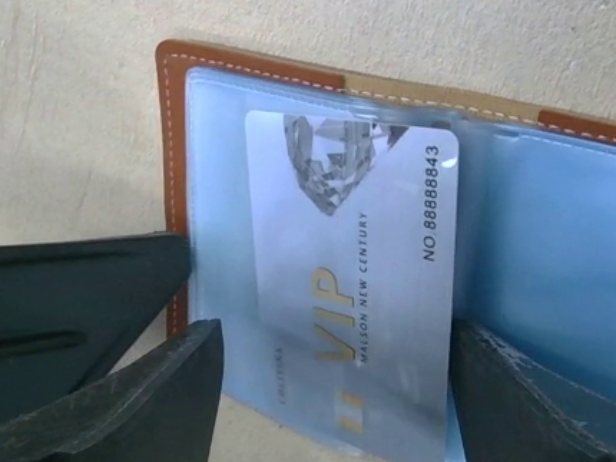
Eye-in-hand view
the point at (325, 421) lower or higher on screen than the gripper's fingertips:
lower
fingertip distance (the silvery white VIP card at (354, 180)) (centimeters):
4.0
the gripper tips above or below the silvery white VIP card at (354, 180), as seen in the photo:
below
